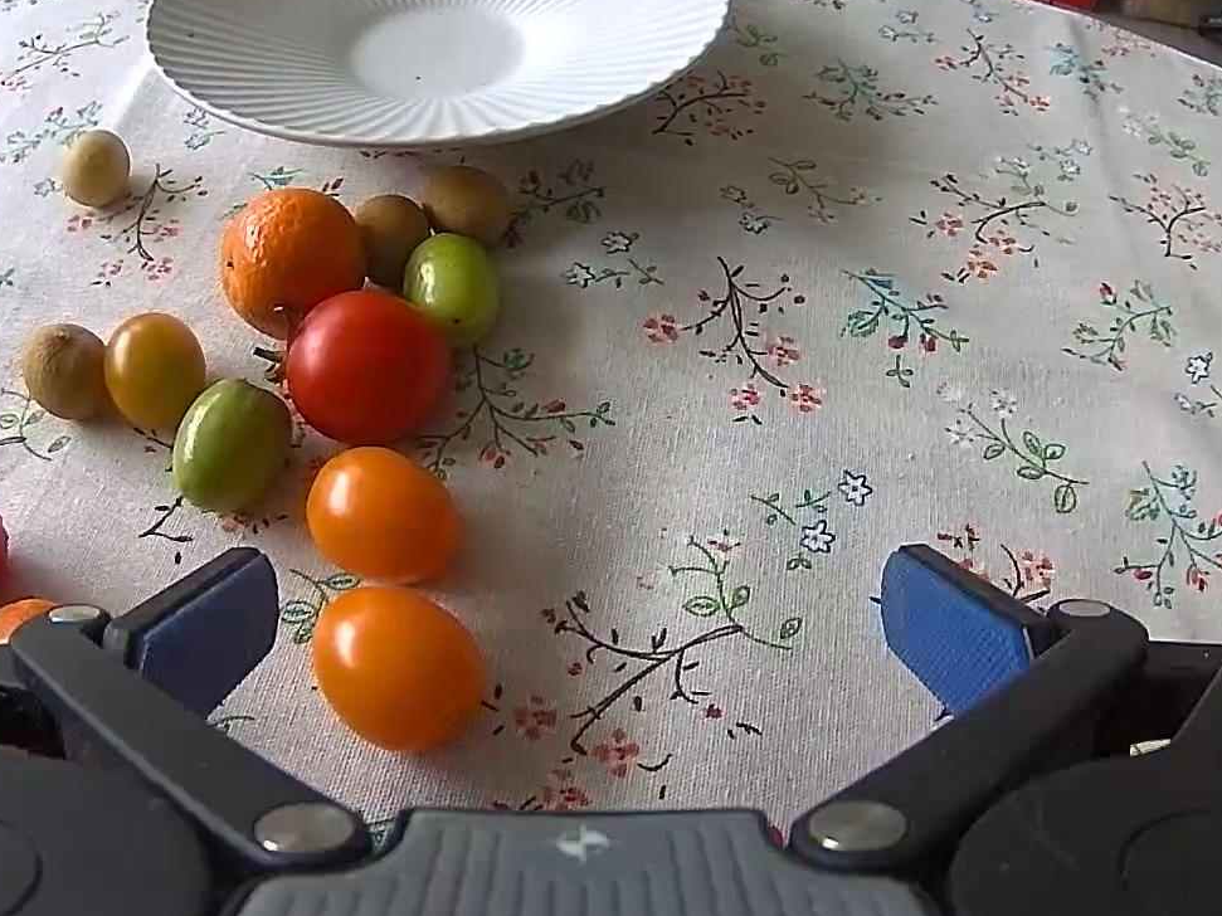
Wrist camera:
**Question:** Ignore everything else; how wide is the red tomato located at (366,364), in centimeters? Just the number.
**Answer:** 3.9

